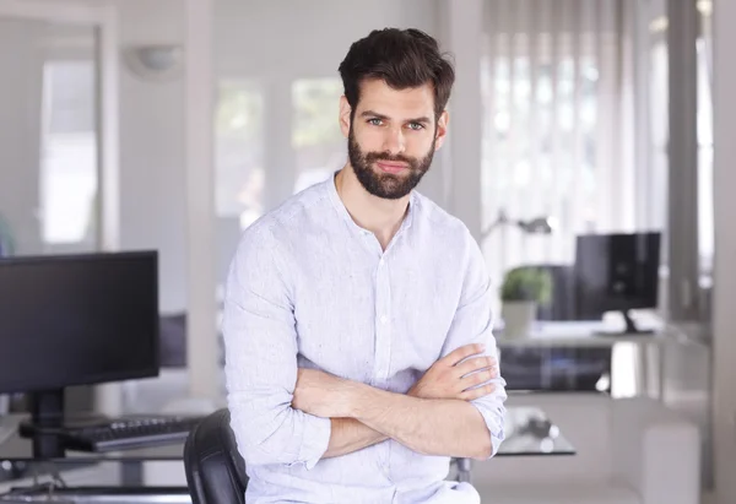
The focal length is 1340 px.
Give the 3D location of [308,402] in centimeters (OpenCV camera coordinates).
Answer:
(-10, 24, 217)

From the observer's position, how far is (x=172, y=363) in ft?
18.6

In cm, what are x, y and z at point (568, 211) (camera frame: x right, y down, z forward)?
(82, -17, 548)

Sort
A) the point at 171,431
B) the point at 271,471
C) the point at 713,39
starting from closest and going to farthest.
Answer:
the point at 271,471 < the point at 171,431 < the point at 713,39

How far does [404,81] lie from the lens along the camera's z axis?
217 cm

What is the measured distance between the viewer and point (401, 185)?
2.18m

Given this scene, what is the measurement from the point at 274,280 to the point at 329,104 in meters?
3.37

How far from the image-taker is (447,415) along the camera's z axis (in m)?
2.22

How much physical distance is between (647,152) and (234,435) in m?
3.52

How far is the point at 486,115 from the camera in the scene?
5.41 meters

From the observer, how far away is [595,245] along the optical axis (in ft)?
18.0

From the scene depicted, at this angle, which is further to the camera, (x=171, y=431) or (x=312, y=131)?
(x=312, y=131)

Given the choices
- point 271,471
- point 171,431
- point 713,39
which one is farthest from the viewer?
point 713,39

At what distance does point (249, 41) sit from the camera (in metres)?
5.38

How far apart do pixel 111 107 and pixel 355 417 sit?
4.01 metres

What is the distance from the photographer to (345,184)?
2264 mm

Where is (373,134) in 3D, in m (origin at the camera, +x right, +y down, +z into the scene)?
(0.01, -0.19, 2.18)

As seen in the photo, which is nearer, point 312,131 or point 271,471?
point 271,471

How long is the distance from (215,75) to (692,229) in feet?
6.65

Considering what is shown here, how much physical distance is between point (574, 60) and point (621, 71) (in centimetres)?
20

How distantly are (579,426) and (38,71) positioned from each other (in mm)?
2950

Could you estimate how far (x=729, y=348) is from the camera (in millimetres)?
5297
